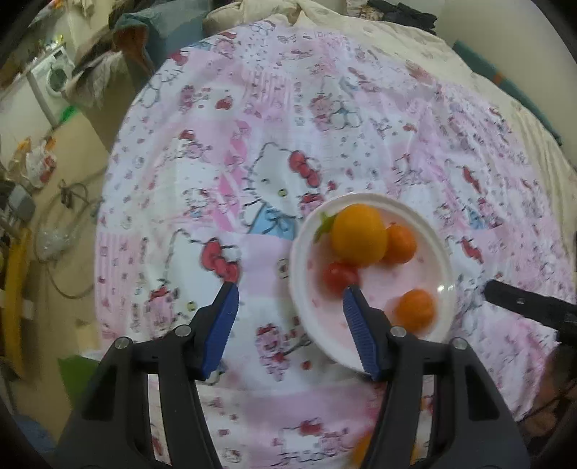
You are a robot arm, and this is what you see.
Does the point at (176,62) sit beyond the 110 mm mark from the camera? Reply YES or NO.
YES
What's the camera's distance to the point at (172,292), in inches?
roughly 6.9 in
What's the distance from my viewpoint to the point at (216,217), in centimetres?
roughly 21.3 cm
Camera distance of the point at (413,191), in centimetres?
roughly 28.3 cm
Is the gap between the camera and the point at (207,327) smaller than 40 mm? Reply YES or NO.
NO
